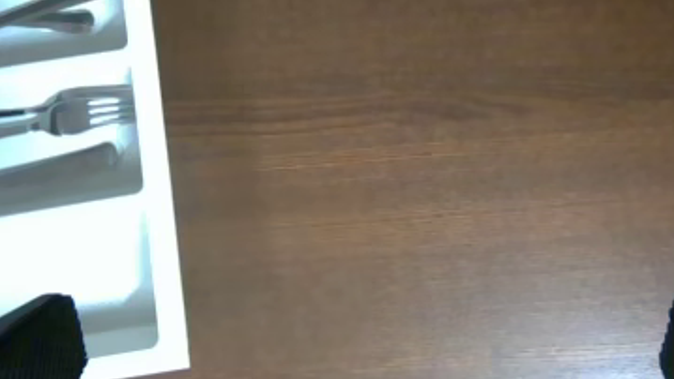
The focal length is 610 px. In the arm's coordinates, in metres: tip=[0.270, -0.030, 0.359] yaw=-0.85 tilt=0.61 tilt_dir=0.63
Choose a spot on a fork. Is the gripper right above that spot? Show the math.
Fork: at (81, 113)
Going straight down, the gripper lands at: (339, 237)
Offset right in the image ~ -0.197 m
Offset up in the image ~ 0.091 m
Image right, in the arm's axes = (cos(yaw), sin(yaw)) = (cos(-0.85), sin(-0.85)) = (0.660, -0.751)
Image up, in the arm's axes = (-sin(yaw), cos(yaw)) = (0.751, 0.660)
Move = offset right * image right + offset up * image up = -0.197 * (0.660, -0.751) + 0.091 * (0.751, 0.660) = (-0.062, 0.208) m
New position = tip + move = (0.270, -0.030) + (-0.062, 0.208) = (0.208, 0.178) m
Distance to move = sqrt((-0.062)**2 + 0.208**2) = 0.217 m
Lined up (within 0.02 m)? 0.217 >= 0.02, so no
